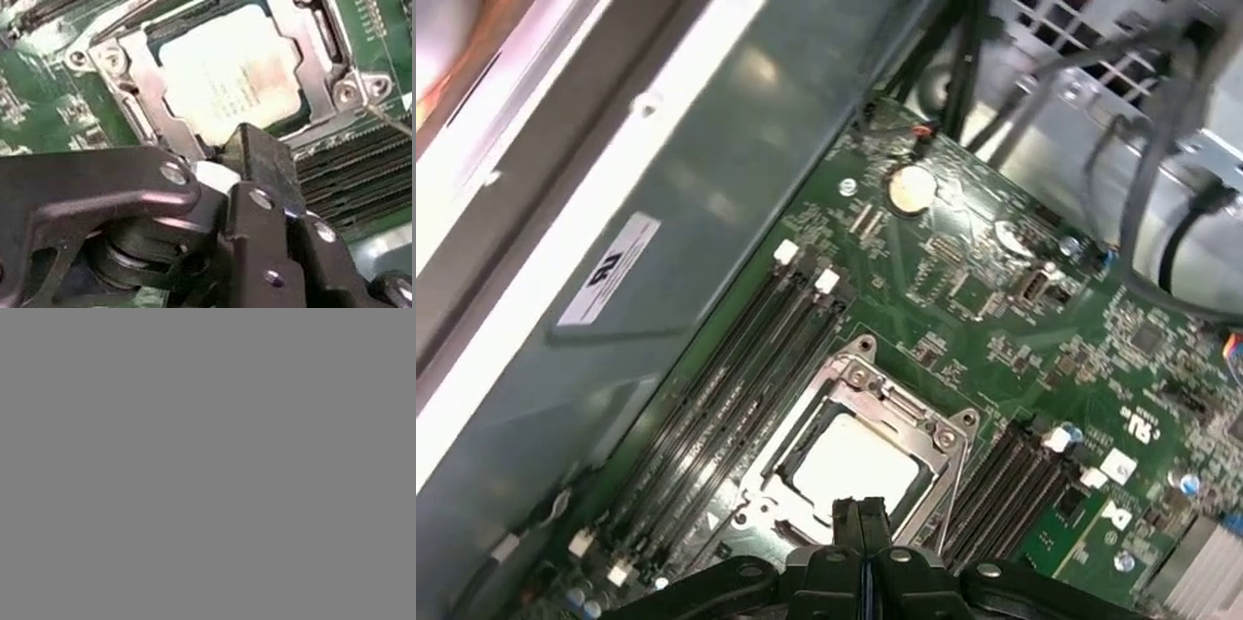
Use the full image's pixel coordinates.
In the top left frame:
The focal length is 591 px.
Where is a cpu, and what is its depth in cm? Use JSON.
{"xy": [219, 77], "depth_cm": 20.5}
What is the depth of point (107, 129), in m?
0.224
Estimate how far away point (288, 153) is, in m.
0.157
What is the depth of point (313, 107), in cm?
21.1
